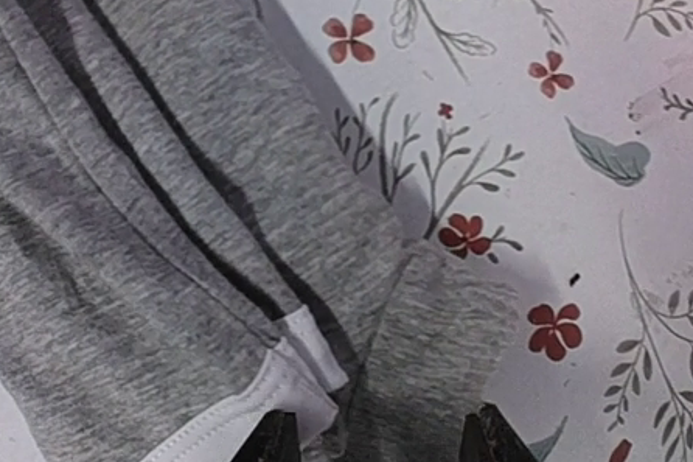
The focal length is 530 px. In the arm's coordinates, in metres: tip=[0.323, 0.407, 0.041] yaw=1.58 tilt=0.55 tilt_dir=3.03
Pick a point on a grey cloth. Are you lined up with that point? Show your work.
Grey cloth: at (418, 330)
Spot straight below the gripper: (376, 406)
Error right in the picture ≈ 0.009 m
Error up in the picture ≈ 0.018 m
Picture right, in the arm's axes = (cos(yaw), sin(yaw)) = (cos(1.58), sin(1.58)) = (-0.009, 1.000)
Picture up, in the arm's axes = (-sin(yaw), cos(yaw)) = (-1.000, -0.009)
Move = error right × picture right + error up × picture up = 0.009 × (-0.009, 1.000) + 0.018 × (-1.000, -0.009) = (-0.018, 0.009) m
Goal = tip + move = (0.323, 0.407) + (-0.018, 0.009) = (0.305, 0.416) m
Length of the move = √((-0.018)² + 0.009²) = 0.02012 m
Lined up (within 0.02 m)? 0.02012 ≥ 0.02, so no
